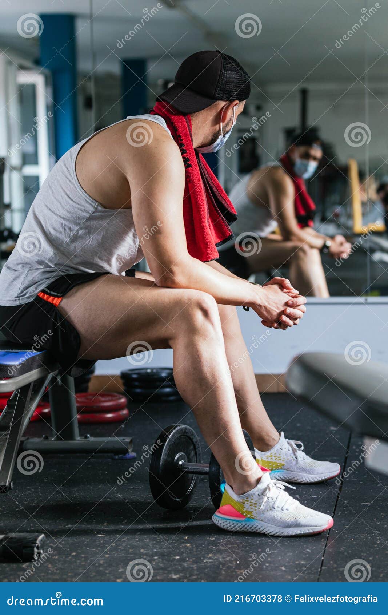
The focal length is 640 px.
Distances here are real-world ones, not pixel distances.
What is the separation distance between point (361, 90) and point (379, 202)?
1.86 ft

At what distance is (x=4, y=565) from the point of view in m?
1.38

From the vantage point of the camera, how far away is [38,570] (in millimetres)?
1347

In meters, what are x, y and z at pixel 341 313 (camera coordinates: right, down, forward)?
(0.77, 0.03, 3.35)

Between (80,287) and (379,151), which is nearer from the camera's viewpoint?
(80,287)

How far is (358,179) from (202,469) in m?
2.03

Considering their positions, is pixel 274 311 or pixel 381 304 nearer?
pixel 274 311

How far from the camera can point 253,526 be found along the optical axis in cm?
154

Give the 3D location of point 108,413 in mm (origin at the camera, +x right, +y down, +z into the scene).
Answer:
(-376, 465, 2816)

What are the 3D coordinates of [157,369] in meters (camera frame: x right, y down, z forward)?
(-0.18, 0.31, 3.20)

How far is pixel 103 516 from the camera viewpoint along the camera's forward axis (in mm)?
1688

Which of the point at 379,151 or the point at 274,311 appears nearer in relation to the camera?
the point at 274,311

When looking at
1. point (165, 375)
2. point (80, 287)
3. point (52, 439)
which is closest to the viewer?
point (80, 287)

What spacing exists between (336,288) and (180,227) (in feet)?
6.45

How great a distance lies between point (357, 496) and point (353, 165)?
1891 millimetres

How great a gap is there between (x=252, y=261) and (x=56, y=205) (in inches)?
68.2

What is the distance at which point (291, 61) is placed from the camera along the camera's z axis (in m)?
3.22

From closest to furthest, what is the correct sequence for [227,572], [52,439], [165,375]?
[227,572] < [52,439] < [165,375]

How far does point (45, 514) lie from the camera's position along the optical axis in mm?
1712

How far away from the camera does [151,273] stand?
161cm

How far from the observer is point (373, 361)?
715 mm

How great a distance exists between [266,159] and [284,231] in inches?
14.7
